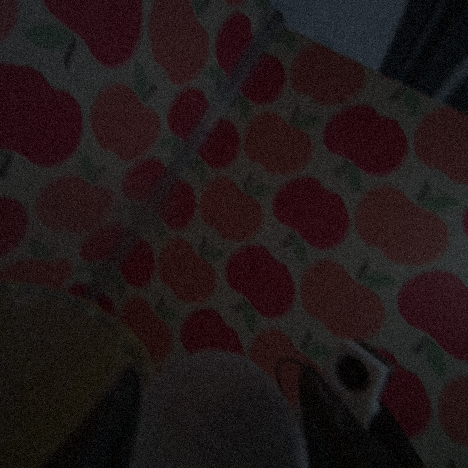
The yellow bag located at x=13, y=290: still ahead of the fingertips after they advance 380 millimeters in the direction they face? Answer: no
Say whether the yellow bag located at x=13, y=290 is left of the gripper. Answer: yes
